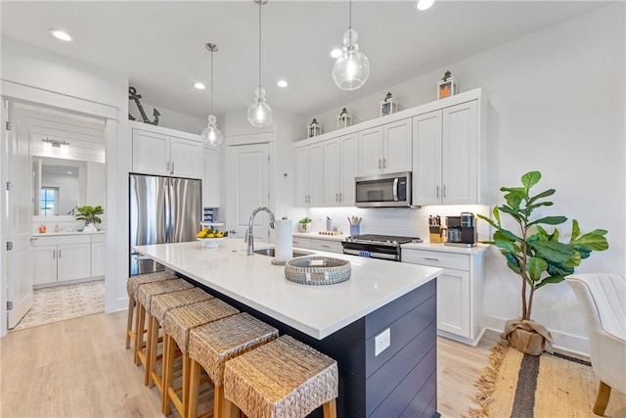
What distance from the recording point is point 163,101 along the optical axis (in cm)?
422

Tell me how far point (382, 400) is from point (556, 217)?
2.18 m

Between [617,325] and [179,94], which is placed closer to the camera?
[617,325]

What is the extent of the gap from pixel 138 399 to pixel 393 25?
3.59m

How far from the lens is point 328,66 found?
318cm

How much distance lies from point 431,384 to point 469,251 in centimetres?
132

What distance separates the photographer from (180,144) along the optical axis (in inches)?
163

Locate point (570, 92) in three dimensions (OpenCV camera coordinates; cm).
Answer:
(236, -107, 248)

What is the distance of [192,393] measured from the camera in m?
1.44

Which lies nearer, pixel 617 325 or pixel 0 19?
pixel 617 325

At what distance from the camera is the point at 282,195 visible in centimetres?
445

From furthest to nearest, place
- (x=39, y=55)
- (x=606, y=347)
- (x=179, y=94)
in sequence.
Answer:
1. (x=179, y=94)
2. (x=39, y=55)
3. (x=606, y=347)

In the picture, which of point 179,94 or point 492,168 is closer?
point 492,168

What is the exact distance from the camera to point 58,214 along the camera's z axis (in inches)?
190

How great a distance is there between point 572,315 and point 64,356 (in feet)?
14.9

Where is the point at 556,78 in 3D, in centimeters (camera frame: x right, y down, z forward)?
(229, -122, 254)

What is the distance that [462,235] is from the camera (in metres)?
2.80

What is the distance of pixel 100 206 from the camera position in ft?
17.0

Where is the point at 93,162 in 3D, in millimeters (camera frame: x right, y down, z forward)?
(-4109, -860, 5051)

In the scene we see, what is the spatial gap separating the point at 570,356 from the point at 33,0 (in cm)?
536

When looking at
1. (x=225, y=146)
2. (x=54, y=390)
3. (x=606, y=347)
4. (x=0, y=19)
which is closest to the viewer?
(x=606, y=347)

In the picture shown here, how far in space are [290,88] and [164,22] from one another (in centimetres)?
166

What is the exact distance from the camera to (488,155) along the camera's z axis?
2881mm
